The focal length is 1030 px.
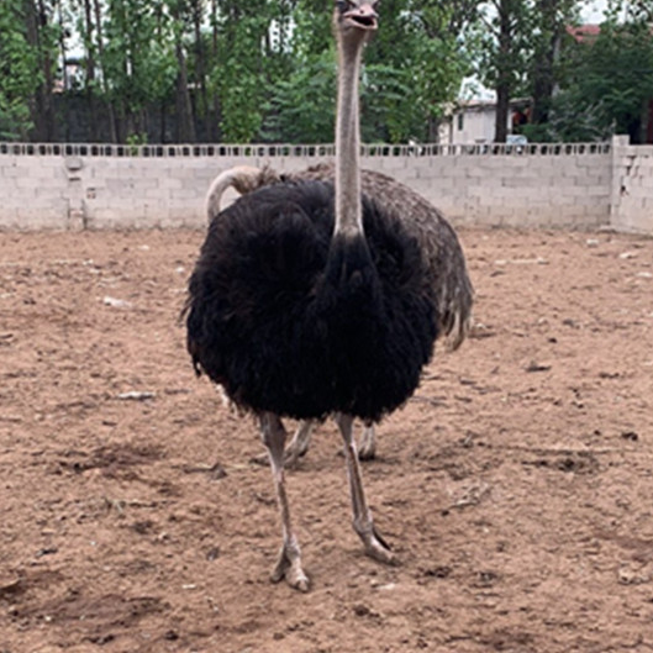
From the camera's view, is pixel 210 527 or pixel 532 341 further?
pixel 532 341

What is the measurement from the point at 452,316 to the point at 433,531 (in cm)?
125

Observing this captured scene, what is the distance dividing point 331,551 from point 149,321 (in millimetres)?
4161

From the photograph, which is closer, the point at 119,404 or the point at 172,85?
the point at 119,404

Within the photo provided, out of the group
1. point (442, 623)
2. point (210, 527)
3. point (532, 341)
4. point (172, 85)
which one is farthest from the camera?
point (172, 85)

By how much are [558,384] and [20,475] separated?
2867mm

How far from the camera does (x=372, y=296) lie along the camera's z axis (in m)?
3.00

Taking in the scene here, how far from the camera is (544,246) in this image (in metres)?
11.8

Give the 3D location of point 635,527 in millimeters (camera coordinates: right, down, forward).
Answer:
(1088, 710, 3646)

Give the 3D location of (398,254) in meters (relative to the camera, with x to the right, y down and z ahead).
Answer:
(0.23, -0.23, 3.28)

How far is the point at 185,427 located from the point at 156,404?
1.48 feet

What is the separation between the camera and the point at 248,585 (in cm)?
325

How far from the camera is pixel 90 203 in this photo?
1335 centimetres

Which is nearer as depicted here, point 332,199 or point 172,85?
point 332,199

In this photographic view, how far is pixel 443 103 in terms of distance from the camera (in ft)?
65.7

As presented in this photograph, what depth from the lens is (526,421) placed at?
16.0 ft

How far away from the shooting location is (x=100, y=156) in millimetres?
13884

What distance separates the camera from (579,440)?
458 cm

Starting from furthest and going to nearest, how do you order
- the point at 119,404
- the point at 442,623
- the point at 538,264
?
the point at 538,264 → the point at 119,404 → the point at 442,623

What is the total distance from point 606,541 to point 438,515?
610 mm

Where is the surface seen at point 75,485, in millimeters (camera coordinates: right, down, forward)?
(-1003, 637, 4096)

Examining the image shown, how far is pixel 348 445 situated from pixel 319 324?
1.99 feet

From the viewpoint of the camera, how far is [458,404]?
5.25 m
